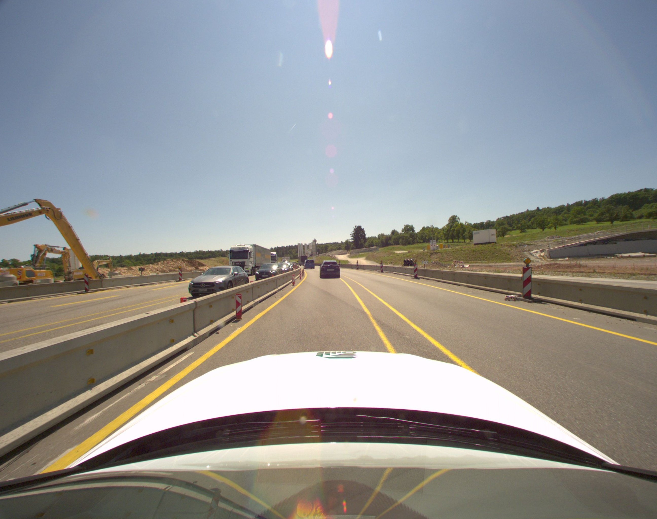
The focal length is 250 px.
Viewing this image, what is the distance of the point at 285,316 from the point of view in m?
6.91

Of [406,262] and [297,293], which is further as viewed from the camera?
[406,262]

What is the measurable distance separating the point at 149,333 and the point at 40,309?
36.6ft

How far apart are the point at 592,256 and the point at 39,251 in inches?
3304

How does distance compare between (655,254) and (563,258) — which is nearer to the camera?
(655,254)

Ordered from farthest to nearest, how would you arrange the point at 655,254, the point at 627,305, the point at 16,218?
the point at 655,254 > the point at 16,218 > the point at 627,305

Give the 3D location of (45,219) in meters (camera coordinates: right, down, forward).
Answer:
(-23.59, -3.16, 20.17)

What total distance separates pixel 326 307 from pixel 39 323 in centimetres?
825

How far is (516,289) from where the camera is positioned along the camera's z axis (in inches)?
371

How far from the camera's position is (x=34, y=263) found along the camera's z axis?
30894mm

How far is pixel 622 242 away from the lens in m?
42.3

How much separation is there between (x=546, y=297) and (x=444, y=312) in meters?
4.25

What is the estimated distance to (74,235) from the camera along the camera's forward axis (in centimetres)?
2207

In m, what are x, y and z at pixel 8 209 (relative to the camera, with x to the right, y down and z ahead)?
(-23.55, -3.49, 17.86)

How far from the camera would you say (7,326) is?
6.85 metres

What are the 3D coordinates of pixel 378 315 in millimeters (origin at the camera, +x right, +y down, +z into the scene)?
(1229, 1551, 6722)

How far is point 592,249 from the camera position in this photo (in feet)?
143

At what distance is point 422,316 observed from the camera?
6.61 meters

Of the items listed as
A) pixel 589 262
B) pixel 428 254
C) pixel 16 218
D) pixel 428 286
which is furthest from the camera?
pixel 428 254

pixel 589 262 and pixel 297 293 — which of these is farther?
pixel 589 262

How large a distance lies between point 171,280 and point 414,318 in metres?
24.2

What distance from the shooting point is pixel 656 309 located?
5.39m

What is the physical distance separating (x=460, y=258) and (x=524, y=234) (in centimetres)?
3497
